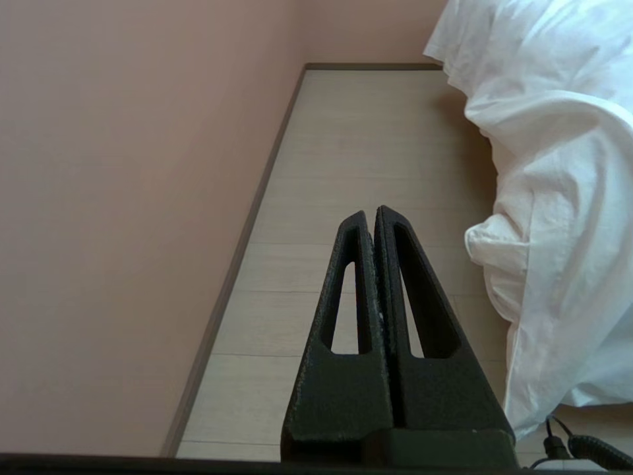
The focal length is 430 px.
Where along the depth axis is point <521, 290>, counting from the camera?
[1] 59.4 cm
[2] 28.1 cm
1
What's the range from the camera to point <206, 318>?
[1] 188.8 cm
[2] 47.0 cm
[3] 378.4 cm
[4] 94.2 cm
4
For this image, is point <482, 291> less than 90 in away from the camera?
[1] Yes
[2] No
1
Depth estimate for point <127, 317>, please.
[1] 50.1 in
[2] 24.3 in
2
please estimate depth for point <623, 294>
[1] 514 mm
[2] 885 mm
1
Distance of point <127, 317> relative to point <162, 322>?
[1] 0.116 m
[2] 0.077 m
1
